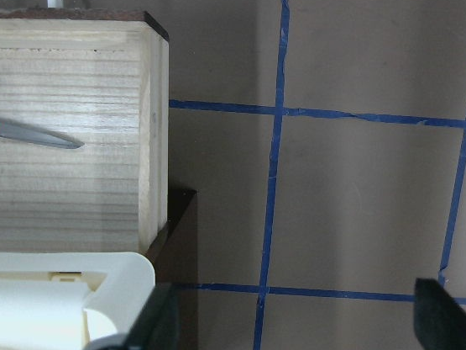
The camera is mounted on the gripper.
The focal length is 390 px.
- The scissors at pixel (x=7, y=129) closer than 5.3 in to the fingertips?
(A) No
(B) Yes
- (A)
